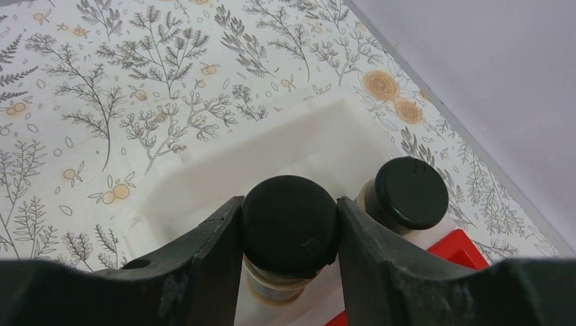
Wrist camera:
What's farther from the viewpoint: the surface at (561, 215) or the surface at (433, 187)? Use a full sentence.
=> Depth comparison of the surface at (561, 215) and the surface at (433, 187): the farther is the surface at (561, 215).
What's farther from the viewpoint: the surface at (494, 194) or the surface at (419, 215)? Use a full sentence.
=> Depth comparison of the surface at (494, 194) and the surface at (419, 215): the farther is the surface at (494, 194).
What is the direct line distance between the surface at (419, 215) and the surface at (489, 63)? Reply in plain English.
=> Straight-line distance, the surface at (419, 215) to the surface at (489, 63): 22.2 cm.
